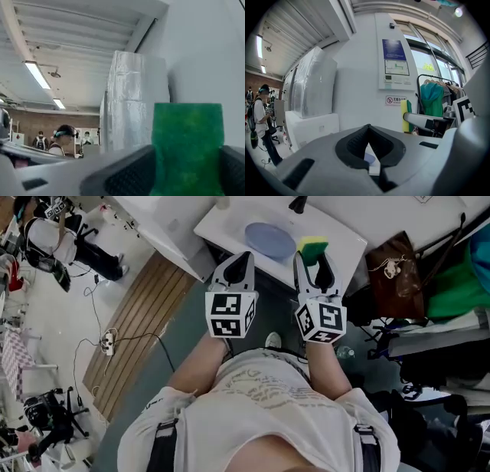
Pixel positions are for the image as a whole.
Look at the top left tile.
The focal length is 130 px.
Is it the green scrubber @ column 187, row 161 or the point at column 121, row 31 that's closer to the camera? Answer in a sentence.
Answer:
In this photo, of the green scrubber @ column 187, row 161 and the point at column 121, row 31, the one closer to the camera is the green scrubber @ column 187, row 161.
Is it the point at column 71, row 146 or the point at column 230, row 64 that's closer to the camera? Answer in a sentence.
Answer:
In this photo, of the point at column 71, row 146 and the point at column 230, row 64, the one closer to the camera is the point at column 230, row 64.
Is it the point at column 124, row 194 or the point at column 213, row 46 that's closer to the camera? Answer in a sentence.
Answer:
In this photo, of the point at column 124, row 194 and the point at column 213, row 46, the one closer to the camera is the point at column 124, row 194.
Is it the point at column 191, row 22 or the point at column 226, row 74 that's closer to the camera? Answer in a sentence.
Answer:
In this photo, of the point at column 191, row 22 and the point at column 226, row 74, the one closer to the camera is the point at column 226, row 74.
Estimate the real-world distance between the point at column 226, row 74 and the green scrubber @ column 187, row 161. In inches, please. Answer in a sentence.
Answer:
Going straight from the point at column 226, row 74 to the green scrubber @ column 187, row 161 covers 23.5 inches.
